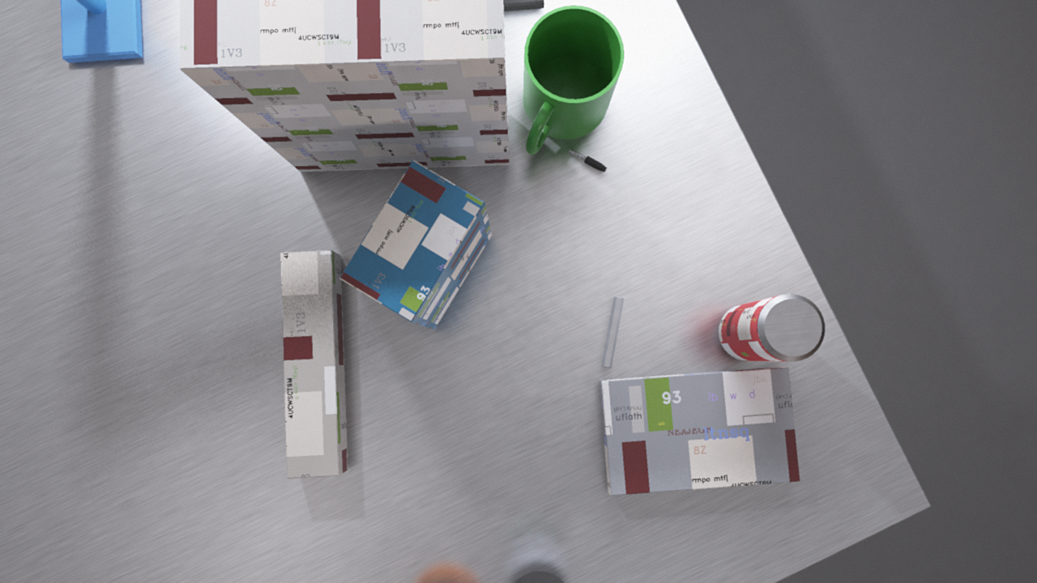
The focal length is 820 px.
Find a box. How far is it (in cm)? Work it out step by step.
Location: (313, 364)
Edge pixels: (310, 251), (317, 476)
Span in the image = √((317 − 310)² + (476 − 251)²) = 225 px
Real span ≈ 20.0 cm
Depth = focal length × real span ÷ span in the image = 820 × 20.0 ÷ 225 = 72.9 cm
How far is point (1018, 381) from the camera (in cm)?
148.1
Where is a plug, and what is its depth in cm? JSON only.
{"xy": [589, 161], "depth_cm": 78.1}
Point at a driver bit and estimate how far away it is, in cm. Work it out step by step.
Location: (612, 332)
Edge pixels: (606, 367), (619, 297)
Span in the image = √((619 − 606)² + (367 − 297)²) = 71 px
Real span ≈ 6.6 cm
Depth = focal length × real span ÷ span in the image = 820 × 6.6 ÷ 71 = 76.2 cm
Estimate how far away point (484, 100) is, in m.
0.59
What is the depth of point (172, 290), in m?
0.78
